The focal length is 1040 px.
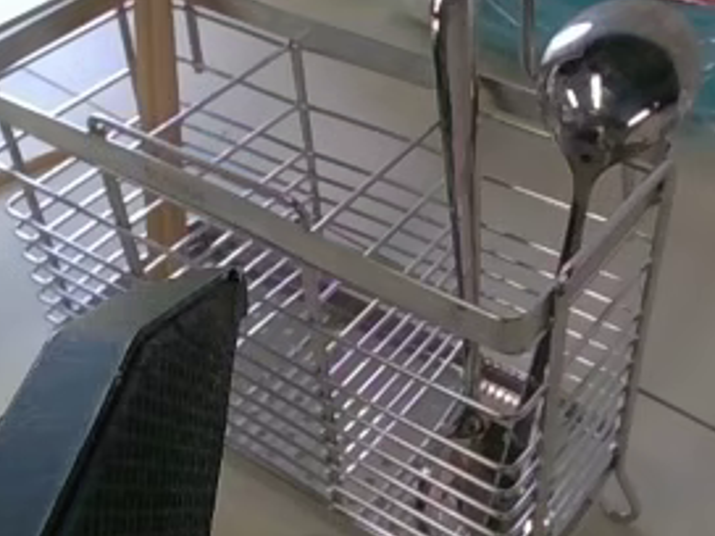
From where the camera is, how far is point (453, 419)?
337mm

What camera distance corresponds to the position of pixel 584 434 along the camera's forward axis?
0.310 meters

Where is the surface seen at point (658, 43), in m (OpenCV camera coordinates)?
(0.081, -0.060, 0.273)

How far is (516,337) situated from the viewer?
227 millimetres

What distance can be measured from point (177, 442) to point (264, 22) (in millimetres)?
276

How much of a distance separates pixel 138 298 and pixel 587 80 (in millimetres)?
211

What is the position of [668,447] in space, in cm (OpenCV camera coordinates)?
(11.2, 6.4, 36.8)

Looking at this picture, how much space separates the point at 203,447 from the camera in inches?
3.42

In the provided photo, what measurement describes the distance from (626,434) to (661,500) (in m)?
0.031

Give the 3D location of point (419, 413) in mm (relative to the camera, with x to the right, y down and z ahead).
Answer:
(22, 51, 368)

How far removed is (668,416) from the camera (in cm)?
37.8

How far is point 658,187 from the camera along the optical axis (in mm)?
268

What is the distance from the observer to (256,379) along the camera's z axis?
382mm

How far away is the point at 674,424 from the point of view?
37.5cm

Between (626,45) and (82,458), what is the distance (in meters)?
0.238

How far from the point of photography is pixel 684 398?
0.384m
